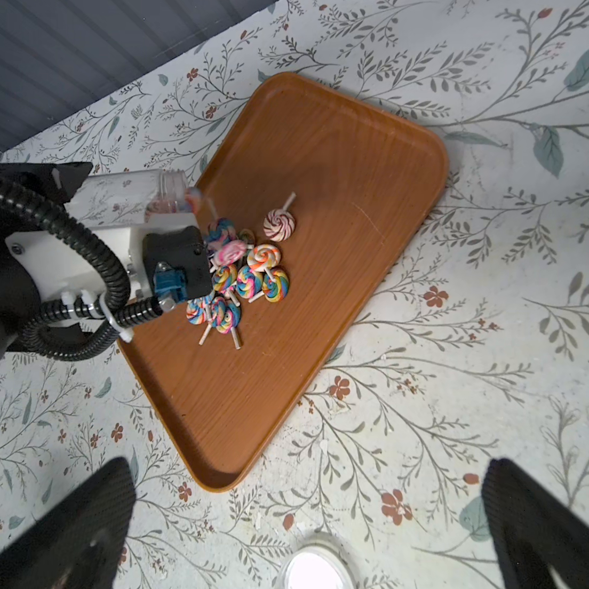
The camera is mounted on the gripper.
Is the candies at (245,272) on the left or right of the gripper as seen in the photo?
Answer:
left
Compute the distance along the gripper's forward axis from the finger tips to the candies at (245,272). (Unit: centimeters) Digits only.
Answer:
21.3
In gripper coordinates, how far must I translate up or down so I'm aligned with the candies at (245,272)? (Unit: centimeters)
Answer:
down by 4.6
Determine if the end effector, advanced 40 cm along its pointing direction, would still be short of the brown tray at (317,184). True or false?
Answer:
False
